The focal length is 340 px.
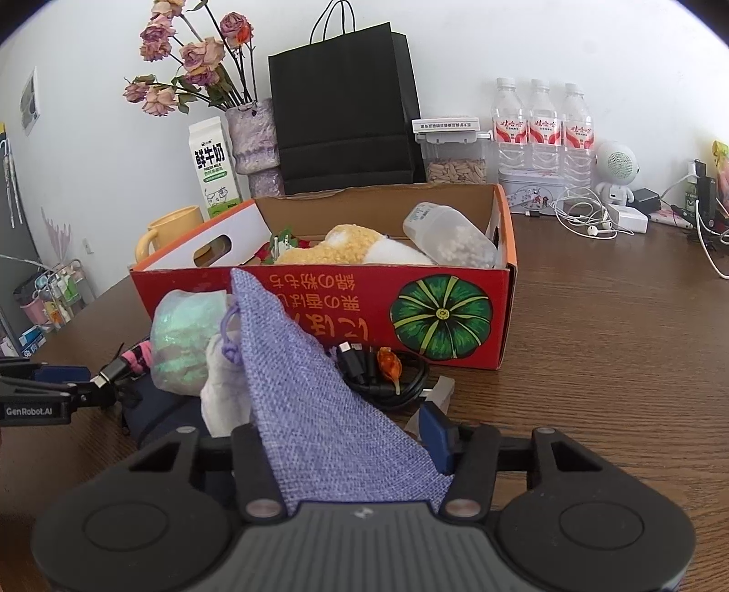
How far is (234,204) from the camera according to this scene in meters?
0.632

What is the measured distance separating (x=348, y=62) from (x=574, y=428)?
593 millimetres

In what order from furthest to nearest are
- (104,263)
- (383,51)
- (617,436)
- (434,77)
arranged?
1. (104,263)
2. (434,77)
3. (383,51)
4. (617,436)

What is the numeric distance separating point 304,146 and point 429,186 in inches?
12.60

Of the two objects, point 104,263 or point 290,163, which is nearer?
point 290,163

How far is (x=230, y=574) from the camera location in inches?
1.47

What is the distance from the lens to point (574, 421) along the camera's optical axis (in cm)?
16.1

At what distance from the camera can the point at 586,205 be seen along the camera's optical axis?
44.4 cm

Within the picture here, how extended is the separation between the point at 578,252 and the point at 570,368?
0.217 metres

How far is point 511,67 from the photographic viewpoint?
0.428 m

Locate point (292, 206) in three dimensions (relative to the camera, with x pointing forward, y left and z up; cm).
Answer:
(43.3, 10.0, 16.8)

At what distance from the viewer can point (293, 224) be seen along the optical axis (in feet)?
1.471

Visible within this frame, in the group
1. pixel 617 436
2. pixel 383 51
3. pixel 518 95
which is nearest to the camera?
pixel 617 436

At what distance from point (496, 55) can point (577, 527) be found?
0.678 meters

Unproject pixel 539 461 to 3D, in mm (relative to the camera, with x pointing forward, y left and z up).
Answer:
(70, -42, -32)

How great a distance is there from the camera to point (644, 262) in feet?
0.994

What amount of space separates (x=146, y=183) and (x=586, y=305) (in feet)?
3.990

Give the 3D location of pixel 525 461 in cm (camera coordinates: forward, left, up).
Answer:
(8.4, -4.6, -3.8)

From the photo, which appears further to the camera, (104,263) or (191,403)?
(104,263)

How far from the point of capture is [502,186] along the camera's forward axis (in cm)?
45.7

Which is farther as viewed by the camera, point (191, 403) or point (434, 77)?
point (434, 77)

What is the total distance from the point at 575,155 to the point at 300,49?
1.719ft

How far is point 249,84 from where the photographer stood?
1.864 ft
